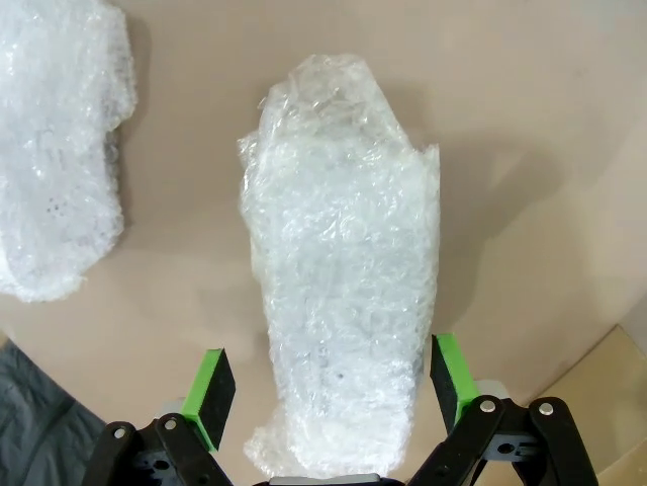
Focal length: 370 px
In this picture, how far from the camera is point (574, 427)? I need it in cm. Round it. approx. 7 cm
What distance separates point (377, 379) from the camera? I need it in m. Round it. approx. 0.12 m
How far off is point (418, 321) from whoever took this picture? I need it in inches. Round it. approx. 5 in
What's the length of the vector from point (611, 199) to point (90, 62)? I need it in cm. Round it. approx. 27 cm
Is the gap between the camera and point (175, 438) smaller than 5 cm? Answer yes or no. no
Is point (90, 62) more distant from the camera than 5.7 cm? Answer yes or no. yes
